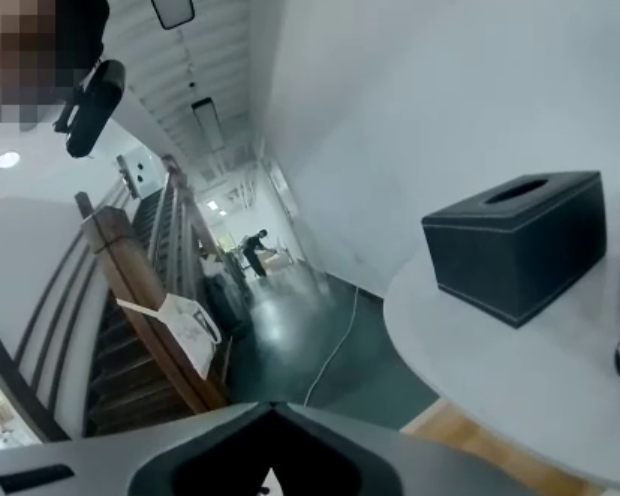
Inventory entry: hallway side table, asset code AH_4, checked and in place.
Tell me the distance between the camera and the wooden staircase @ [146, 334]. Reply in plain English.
It's roughly 0.8 m from the lens.
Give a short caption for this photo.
Tilted view of a hallway with stairs
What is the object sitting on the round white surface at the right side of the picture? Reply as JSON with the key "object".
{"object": "black tissue box cover"}
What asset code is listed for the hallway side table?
The asset code listed for the hallway side table is AH_4.
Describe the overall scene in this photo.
This is a tilted, wide-angle view down an indoor corridor with white walls and a dark green floor. A staircase with wooden posts and railings rises on the left, and a white table stands on the right. A person in dark clothes is in the background, and parts of a gripper show along the bottom edge.
